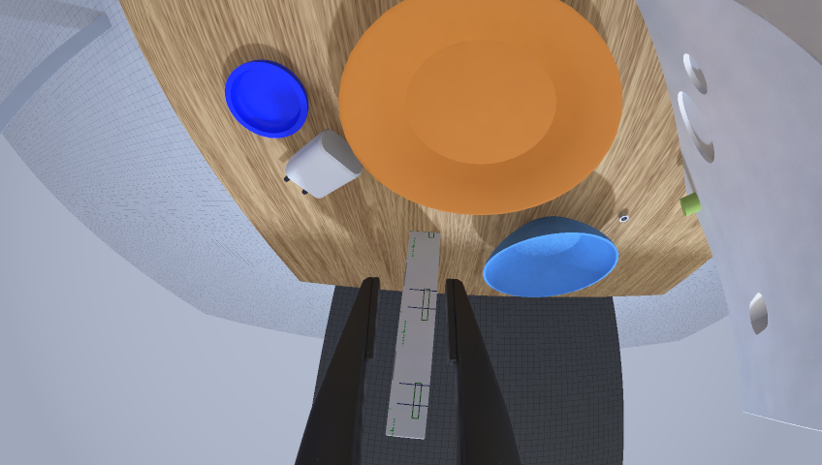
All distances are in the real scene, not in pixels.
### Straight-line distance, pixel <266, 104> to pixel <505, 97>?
Approx. 0.151 meters.

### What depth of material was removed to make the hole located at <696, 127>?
Approx. 0.003 meters.

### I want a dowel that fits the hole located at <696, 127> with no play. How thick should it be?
Approx. 0.043 meters.

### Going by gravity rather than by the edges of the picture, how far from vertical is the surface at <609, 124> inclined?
Approx. 60°.

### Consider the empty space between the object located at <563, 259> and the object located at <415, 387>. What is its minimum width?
Approx. 0.040 meters.

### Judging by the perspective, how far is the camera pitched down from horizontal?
Approx. 33°.

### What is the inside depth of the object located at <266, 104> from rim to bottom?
Approx. 0.007 meters.

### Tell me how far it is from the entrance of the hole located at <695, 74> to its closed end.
Approx. 0.004 meters.

